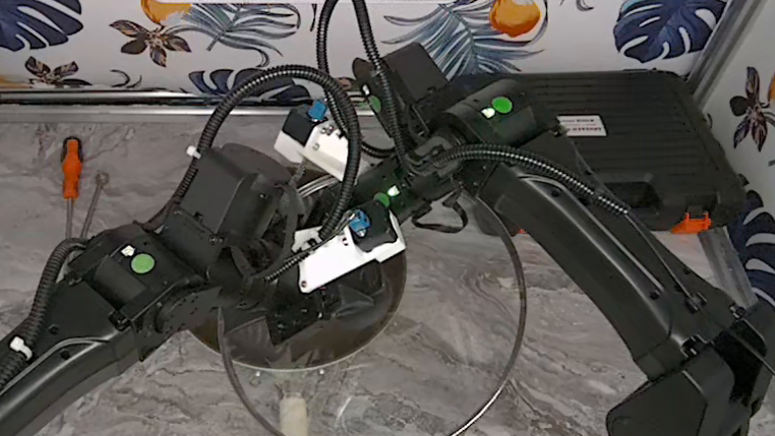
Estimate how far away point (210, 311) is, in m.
0.546
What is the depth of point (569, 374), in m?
0.957
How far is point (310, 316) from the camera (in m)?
0.619
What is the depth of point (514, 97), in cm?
57.9
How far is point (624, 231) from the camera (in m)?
0.522
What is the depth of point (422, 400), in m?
0.936
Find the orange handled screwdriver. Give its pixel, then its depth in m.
(72, 165), 1.150 m
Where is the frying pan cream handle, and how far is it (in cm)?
(294, 416), 83.3 cm
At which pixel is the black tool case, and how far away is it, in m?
(646, 124), 1.134 m
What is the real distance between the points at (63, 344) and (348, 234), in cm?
23.2
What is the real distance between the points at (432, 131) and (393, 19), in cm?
59.6
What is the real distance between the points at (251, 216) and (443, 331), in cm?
51.9
